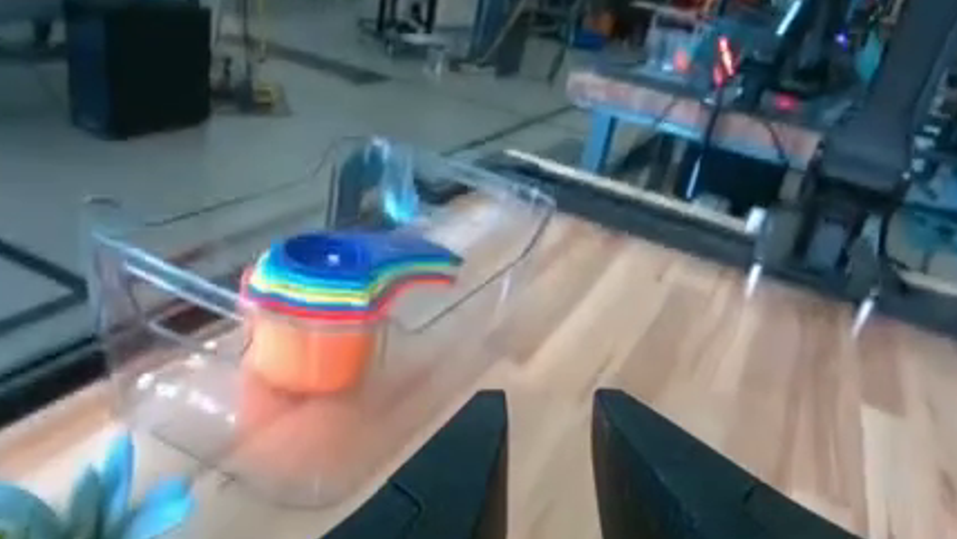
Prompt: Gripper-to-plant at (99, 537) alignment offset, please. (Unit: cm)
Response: 11.7 cm left; 7.3 cm down.

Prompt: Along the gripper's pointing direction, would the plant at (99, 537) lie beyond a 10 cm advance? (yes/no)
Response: No.

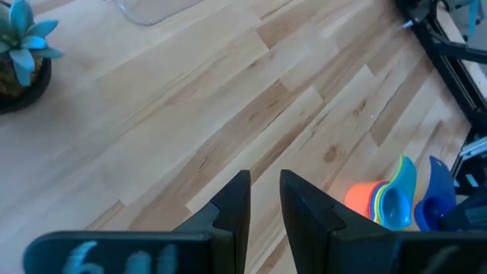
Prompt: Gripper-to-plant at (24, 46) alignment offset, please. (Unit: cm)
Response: 17.5 cm left; 5.8 cm up.

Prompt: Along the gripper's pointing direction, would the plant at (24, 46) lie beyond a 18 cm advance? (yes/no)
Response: No.

